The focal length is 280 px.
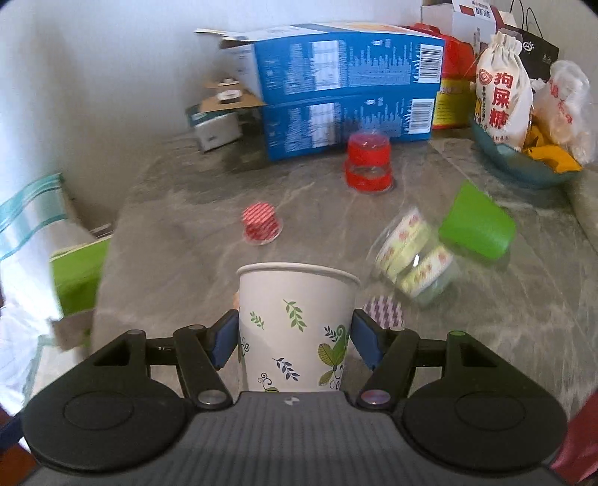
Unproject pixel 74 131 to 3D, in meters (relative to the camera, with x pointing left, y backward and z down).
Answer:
(0.569, -0.488, -0.302)

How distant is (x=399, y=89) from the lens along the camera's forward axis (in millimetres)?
383

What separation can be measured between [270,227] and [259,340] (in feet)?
0.739

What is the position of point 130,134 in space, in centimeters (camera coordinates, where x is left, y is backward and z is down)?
(41.6, -55.8, -28.8)

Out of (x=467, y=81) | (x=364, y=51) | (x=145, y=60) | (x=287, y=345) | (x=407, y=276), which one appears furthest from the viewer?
(x=145, y=60)

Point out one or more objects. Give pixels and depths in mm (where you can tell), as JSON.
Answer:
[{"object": "green cup", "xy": [478, 224], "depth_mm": 256}, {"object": "clear tub", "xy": [415, 258]}, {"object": "snack bowl", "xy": [523, 165], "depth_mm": 317}]

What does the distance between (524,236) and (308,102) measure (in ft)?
1.238

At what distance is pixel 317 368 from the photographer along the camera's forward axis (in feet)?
0.385

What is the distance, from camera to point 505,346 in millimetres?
216

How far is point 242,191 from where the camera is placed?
1.359ft

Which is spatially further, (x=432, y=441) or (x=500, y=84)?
(x=500, y=84)

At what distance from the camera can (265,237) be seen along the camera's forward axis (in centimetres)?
33.9

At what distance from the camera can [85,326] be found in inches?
15.07

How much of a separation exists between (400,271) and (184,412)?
0.212 meters

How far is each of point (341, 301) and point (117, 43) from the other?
0.685 meters

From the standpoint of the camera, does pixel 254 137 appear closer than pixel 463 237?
No

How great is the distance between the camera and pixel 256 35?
1.119ft

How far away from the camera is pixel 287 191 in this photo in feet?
1.313
